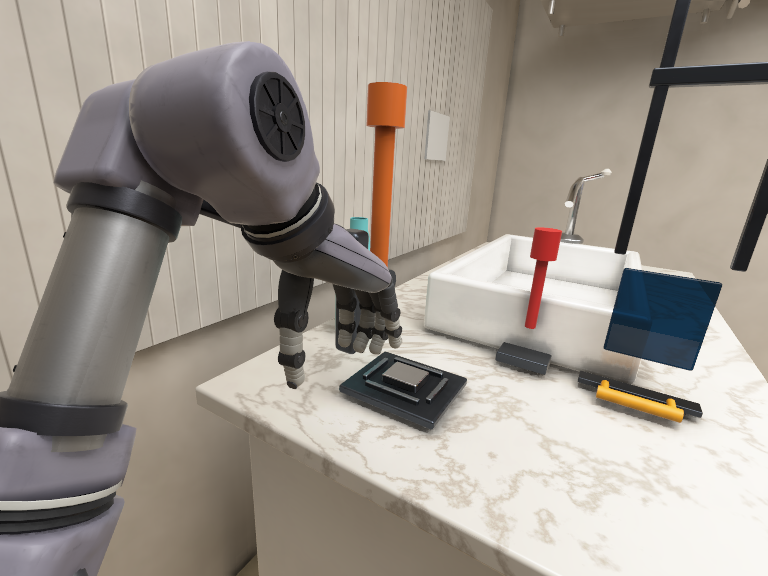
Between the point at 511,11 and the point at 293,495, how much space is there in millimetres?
2594

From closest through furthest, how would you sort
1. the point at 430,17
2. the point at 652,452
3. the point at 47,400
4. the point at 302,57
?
1. the point at 47,400
2. the point at 652,452
3. the point at 302,57
4. the point at 430,17

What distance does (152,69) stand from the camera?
19.8cm

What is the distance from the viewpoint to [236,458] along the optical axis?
102.5cm

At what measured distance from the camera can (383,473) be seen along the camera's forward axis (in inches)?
17.91

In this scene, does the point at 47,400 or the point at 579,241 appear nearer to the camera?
the point at 47,400

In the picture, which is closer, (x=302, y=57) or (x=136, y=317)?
(x=136, y=317)

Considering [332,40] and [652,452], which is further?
[332,40]

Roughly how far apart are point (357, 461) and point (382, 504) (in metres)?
0.055

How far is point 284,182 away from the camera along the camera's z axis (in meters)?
0.214

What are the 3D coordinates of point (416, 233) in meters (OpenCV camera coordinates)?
(0.138, -0.231, 1.627)

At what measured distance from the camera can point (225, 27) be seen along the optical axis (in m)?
0.724

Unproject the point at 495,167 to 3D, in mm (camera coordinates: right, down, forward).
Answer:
(733, -793, 2525)

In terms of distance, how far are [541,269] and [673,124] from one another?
2.051m

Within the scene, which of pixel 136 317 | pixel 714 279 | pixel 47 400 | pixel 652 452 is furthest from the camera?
pixel 714 279

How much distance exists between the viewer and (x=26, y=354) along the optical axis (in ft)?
0.615

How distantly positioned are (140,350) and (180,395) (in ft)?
0.498

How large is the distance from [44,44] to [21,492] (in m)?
0.615

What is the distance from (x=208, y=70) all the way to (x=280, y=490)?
0.681 m

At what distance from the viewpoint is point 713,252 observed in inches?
82.16

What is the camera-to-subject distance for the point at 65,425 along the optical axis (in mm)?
181

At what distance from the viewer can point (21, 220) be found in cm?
53.1

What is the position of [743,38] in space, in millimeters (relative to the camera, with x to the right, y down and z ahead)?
(1718, -1193, 1835)
